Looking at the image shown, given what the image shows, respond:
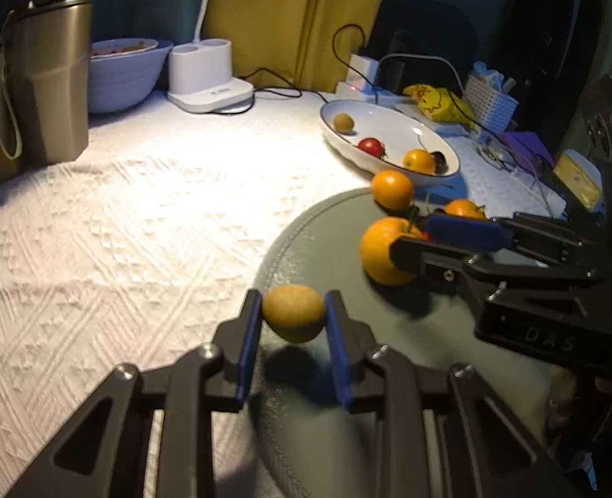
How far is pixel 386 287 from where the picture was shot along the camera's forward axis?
0.177 meters

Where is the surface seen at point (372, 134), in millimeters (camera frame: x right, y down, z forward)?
(87, -145, 329)

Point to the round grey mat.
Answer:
(320, 245)

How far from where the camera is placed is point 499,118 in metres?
0.441

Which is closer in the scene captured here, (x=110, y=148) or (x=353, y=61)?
(x=110, y=148)

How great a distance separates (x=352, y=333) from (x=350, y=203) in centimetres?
15.2

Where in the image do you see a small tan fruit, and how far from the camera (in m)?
[293, 318], 0.109 m

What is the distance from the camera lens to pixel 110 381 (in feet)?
0.191

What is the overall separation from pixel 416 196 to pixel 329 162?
0.307 ft

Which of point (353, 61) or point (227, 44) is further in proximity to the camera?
point (353, 61)

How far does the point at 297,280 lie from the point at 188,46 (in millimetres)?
331

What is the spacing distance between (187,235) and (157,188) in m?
0.057

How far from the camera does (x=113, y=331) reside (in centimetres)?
11.6

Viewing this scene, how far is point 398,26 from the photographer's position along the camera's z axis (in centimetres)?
41.0

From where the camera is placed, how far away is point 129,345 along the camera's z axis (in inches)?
4.52

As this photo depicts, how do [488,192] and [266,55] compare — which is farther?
[266,55]

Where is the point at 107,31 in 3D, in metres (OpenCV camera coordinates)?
(-0.284, -0.310, 0.231)

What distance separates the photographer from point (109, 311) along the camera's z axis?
4.81 inches

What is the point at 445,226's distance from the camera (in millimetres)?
162
